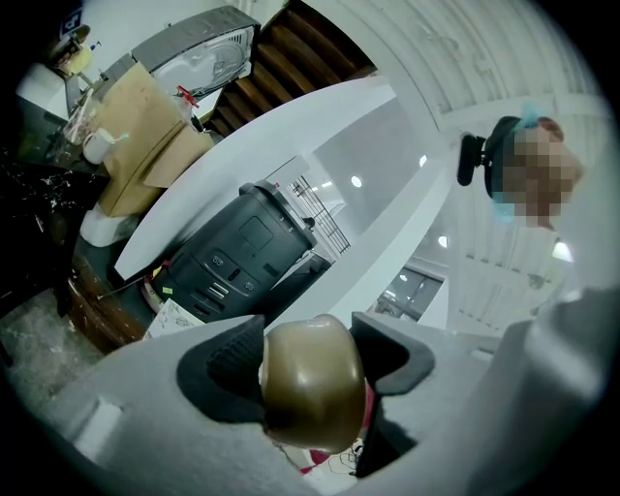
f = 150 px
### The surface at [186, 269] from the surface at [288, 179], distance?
1671 millimeters

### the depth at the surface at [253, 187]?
743 millimeters

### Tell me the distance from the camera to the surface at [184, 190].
495 millimeters

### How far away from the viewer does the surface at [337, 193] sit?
5678 millimeters

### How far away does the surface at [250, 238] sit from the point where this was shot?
737 millimeters

